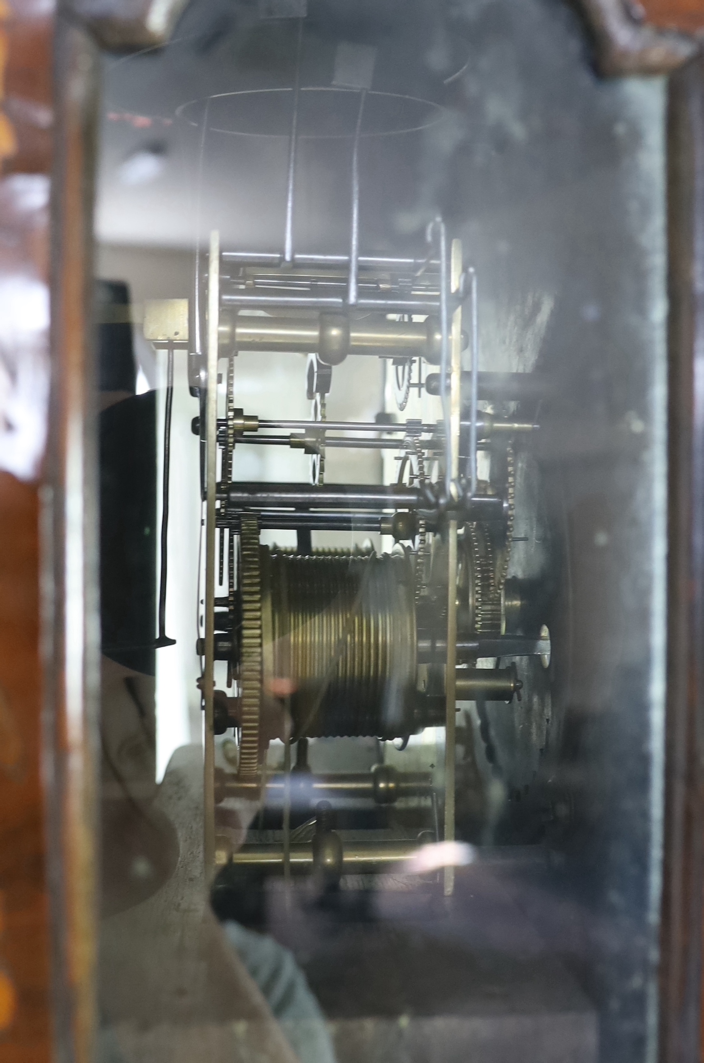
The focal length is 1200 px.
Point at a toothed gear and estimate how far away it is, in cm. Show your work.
Position in the image: (250, 646)
Endpoints: (250, 514), (250, 778)
Size in the image = 778 − 514 = 264 px
Real size ≈ 7.3 cm
Depth = focal length × real size ÷ size in the image = 1200 × 7.3 ÷ 264 = 33.2 cm
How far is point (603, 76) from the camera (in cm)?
23.8
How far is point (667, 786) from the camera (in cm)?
24.0
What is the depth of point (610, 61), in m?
0.235
